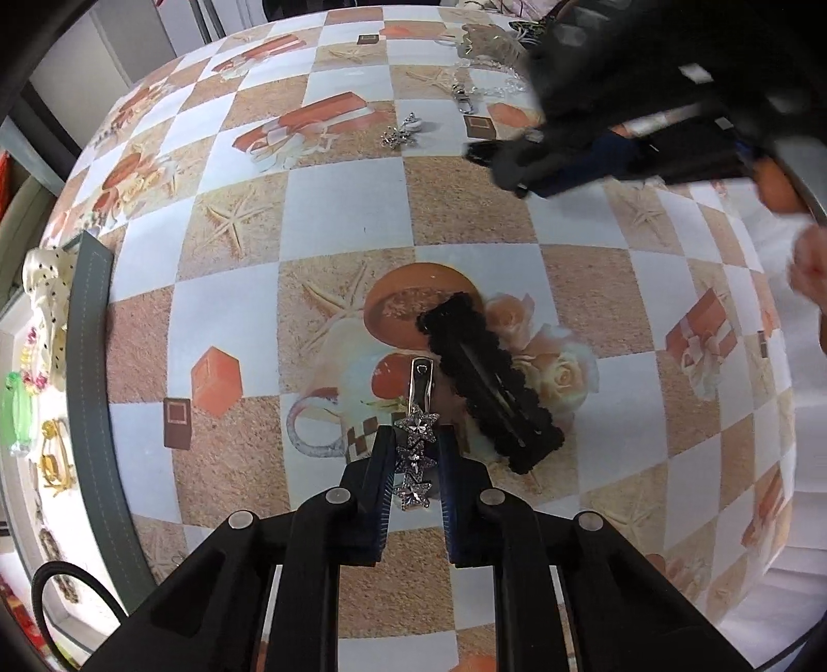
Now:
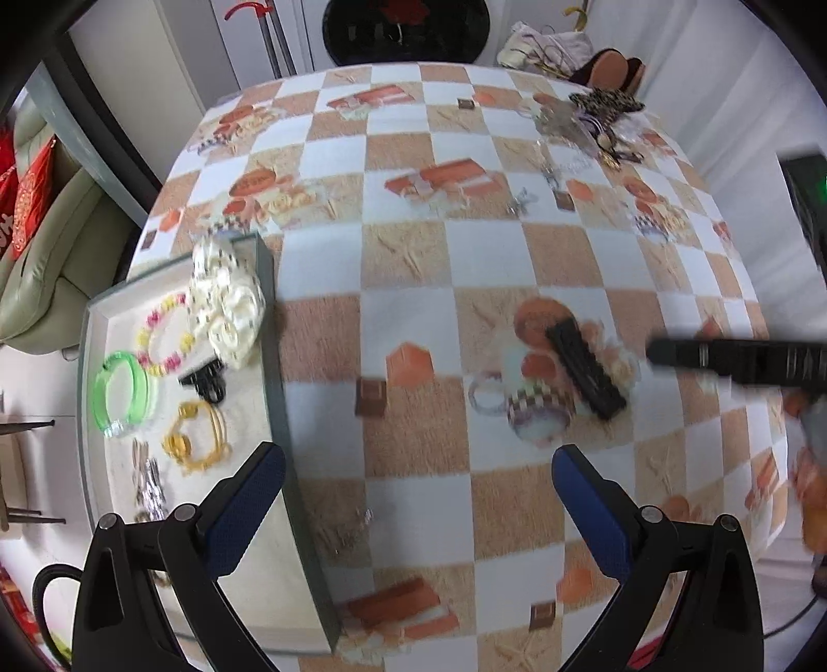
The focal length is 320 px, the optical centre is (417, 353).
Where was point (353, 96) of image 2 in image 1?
[240, 55]
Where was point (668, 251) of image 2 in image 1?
[646, 196]
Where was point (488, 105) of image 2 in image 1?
[398, 37]
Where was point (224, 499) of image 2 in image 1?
on the gripper
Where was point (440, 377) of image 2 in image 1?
[250, 396]
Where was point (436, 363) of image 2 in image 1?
[245, 377]
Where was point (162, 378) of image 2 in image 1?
[36, 396]
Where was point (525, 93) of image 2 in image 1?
[453, 24]
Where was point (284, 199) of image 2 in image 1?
[137, 183]
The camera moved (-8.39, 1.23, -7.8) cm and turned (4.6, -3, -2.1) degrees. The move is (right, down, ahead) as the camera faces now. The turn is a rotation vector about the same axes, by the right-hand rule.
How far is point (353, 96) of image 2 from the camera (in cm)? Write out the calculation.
In image 1: (240, 55)
Lens distortion: too large to triangulate
Estimated depth ≈ 29.3 cm
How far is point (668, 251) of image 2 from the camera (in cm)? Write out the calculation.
In image 1: (646, 196)
Lens distortion: too large to triangulate
Estimated depth ≈ 25.0 cm
